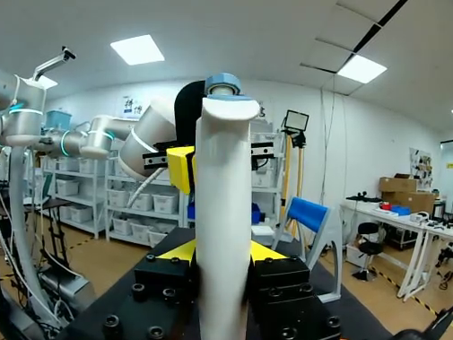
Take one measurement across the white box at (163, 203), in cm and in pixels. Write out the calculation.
Real span ~ 31.6 cm
Opposite edges: (153, 203), (178, 203)
Span in the image = 178 - 153 = 25 px
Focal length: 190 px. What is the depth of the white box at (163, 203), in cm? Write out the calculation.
Depth = focal length * real span / span in the image = 190 * 31.6 / 25 = 240.2 cm
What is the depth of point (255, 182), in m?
2.15
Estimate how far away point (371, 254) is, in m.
1.43
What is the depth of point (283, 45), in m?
1.79
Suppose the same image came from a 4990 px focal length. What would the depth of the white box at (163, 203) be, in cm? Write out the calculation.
Depth = focal length * real span / span in the image = 4990 * 31.6 / 25 = 6307.4 cm
